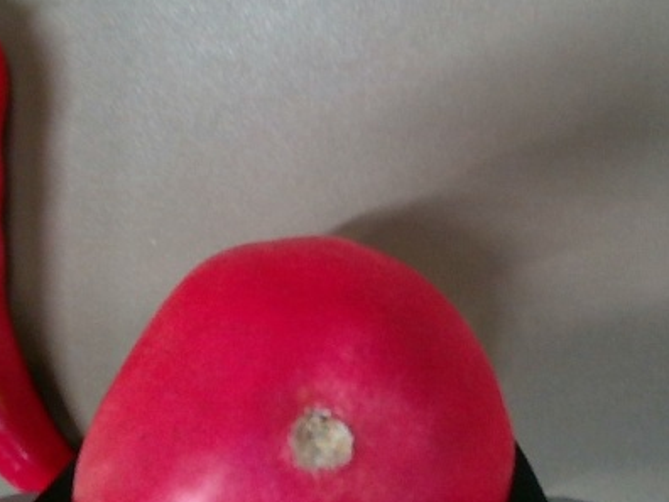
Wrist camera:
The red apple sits 0.08m from the gripper's fingertips.
